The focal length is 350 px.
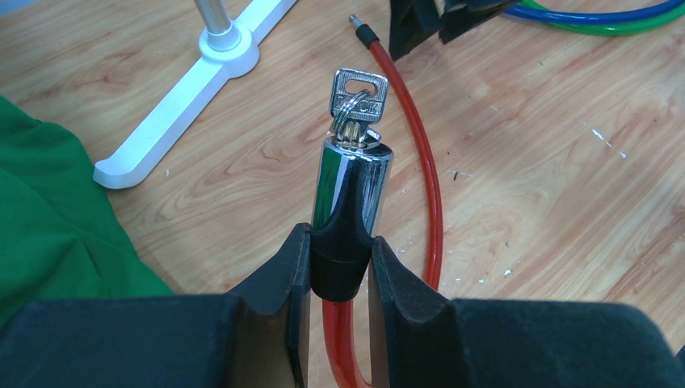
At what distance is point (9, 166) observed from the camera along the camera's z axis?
273 mm

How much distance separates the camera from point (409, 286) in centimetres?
9.4

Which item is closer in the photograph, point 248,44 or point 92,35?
point 248,44

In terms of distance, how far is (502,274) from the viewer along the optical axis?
12.38 inches

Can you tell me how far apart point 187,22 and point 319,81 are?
0.177m

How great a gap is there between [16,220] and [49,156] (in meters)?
0.120

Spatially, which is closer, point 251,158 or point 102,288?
point 102,288

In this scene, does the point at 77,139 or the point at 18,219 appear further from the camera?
the point at 77,139

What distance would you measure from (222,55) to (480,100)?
0.278m

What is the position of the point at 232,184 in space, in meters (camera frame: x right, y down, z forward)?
(-0.113, -0.012, 0.337)

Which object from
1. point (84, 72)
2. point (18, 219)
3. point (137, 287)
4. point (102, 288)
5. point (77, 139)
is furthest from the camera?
point (84, 72)

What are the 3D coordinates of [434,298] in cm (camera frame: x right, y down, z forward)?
(2.1, 2.4, 8.4)

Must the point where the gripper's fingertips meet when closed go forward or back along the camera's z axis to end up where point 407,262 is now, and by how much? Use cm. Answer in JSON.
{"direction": "back", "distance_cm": 4.1}

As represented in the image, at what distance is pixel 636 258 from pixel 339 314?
0.331m

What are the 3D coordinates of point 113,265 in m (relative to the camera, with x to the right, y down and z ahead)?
(-0.182, 0.052, 0.266)

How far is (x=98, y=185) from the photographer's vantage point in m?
0.314

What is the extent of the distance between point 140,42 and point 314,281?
0.405 metres

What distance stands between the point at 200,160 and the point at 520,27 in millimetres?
403

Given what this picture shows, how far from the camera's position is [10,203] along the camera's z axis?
0.215m

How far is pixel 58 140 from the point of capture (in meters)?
0.322

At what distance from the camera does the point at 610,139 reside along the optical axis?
368mm

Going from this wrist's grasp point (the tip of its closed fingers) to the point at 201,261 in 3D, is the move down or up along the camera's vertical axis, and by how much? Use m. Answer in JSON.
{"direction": "down", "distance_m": 0.039}

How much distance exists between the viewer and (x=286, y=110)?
14.53 inches

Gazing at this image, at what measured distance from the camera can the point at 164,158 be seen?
0.345 metres

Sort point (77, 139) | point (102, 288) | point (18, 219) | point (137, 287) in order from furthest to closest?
point (77, 139) > point (137, 287) > point (102, 288) > point (18, 219)

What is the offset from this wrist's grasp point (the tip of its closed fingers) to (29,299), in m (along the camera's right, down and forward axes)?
(-0.185, 0.041, 0.052)

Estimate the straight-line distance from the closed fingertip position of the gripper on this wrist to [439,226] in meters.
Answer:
0.194
